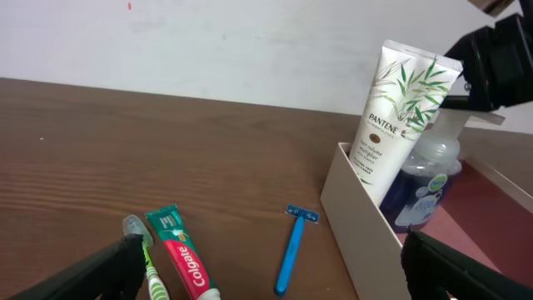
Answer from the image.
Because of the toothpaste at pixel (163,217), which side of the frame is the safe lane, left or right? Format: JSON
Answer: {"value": "right"}
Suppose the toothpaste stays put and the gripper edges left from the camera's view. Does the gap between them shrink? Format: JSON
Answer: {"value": "yes"}
